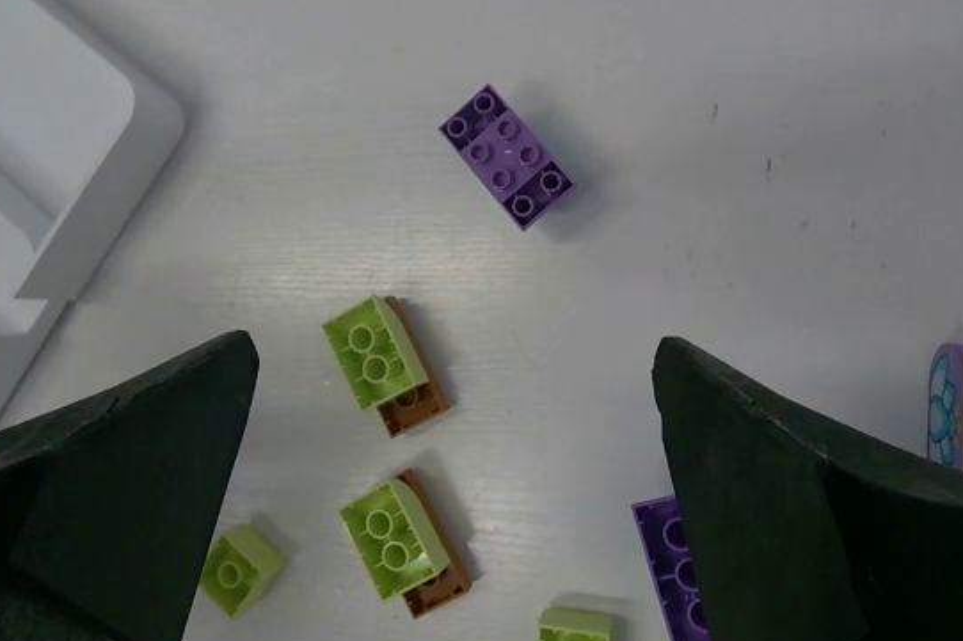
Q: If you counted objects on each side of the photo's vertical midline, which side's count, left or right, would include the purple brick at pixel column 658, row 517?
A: right
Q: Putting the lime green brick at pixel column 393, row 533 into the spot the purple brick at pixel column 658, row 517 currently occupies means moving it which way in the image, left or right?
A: right
